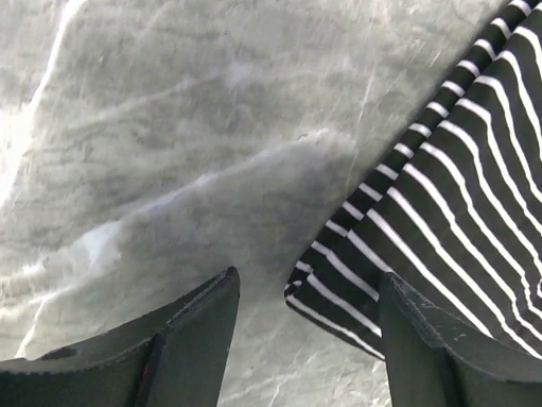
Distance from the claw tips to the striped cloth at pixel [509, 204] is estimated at 0.10 m.
